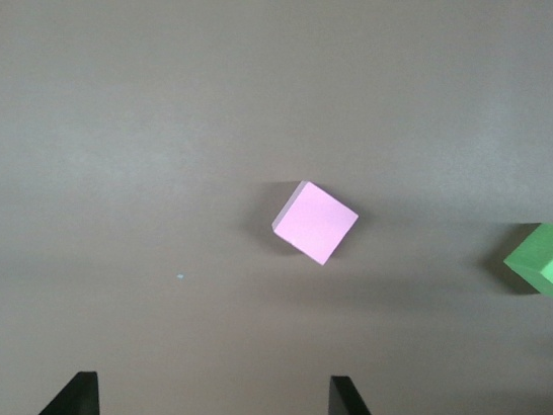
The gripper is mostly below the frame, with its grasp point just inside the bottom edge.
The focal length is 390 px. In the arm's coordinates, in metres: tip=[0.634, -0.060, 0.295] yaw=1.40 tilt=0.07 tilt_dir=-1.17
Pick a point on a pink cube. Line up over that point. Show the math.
Pink cube: pixel (313, 222)
Where the gripper would land: (245, 268)
Offset right in the image ≈ 0.070 m
Offset up in the image ≈ 0.057 m
Image right, in the arm's axes = (cos(yaw), sin(yaw)) = (cos(1.40), sin(1.40)) = (0.170, 0.985)
Image up, in the arm's axes = (-sin(yaw), cos(yaw)) = (-0.985, 0.170)
Move = offset right × image right + offset up × image up = 0.070 × (0.170, 0.985) + 0.057 × (-0.985, 0.170) = (-0.044, 0.079) m
Target = tip + move = (0.634, -0.060) + (-0.044, 0.079) = (0.590, 0.019) m
Length of the move = √((-0.044)² + 0.079²) = 0.090 m
Already lined up (within 0.02 m)? 0.090 ≥ 0.02, so no
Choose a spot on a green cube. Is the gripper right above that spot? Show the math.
Green cube: pixel (534, 260)
Where the gripper would land: (245, 268)
Offset right in the image ≈ 0.299 m
Offset up in the image ≈ 0.011 m
Image right, in the arm's axes = (cos(yaw), sin(yaw)) = (cos(1.40), sin(1.40)) = (0.170, 0.985)
Image up, in the arm's axes = (-sin(yaw), cos(yaw)) = (-0.985, 0.170)
Move = offset right × image right + offset up × image up = 0.299 × (0.170, 0.985) + 0.011 × (-0.985, 0.170) = (0.040, 0.296) m
Target = tip + move = (0.634, -0.060) + (0.040, 0.296) = (0.674, 0.236) m
Length of the move = √(0.040² + 0.296²) = 0.299 m
Lined up (within 0.02 m)? 0.299 ≥ 0.02, so no
